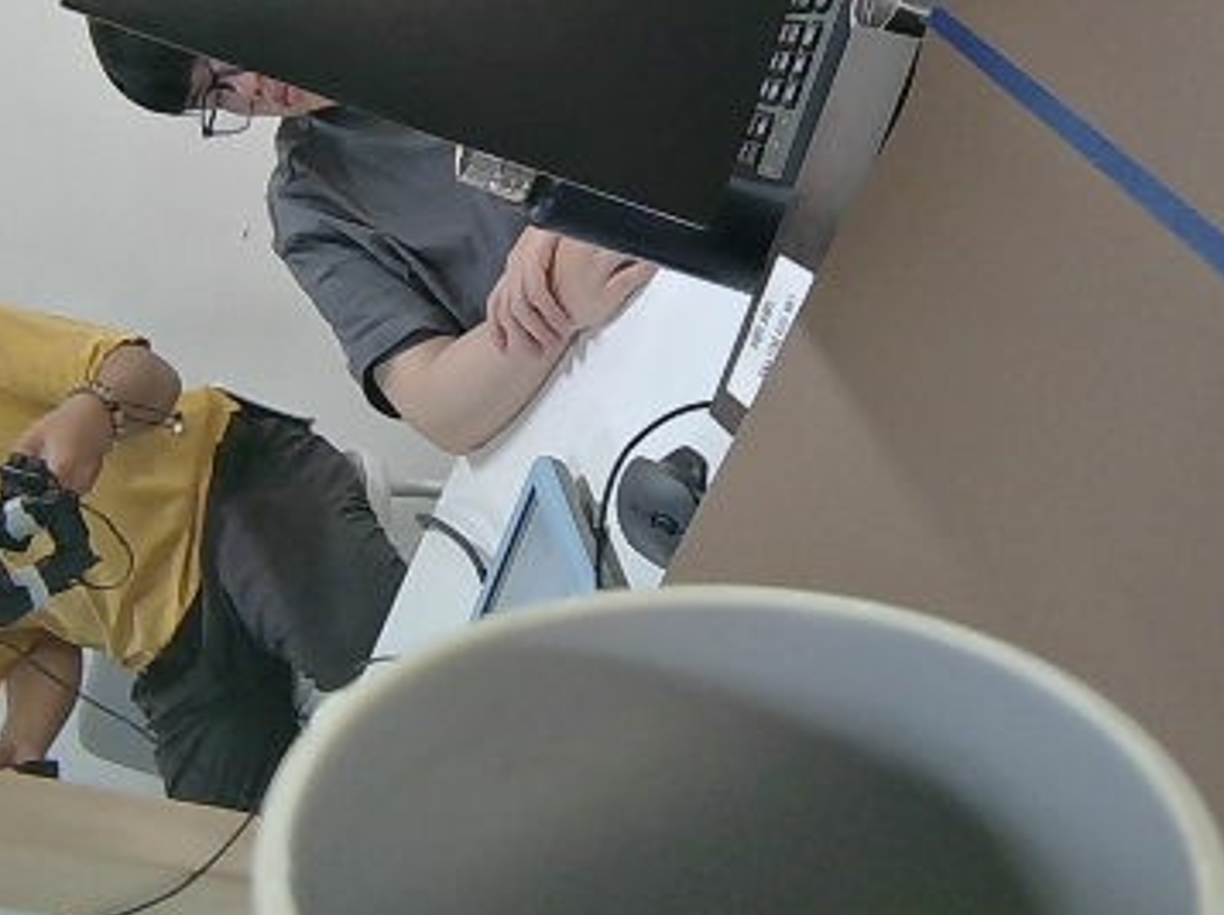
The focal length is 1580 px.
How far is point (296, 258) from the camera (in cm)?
150.9
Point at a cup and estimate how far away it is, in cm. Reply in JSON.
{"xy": [612, 841], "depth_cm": 17.2}
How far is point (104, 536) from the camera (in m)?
1.99
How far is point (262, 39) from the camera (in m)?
0.68
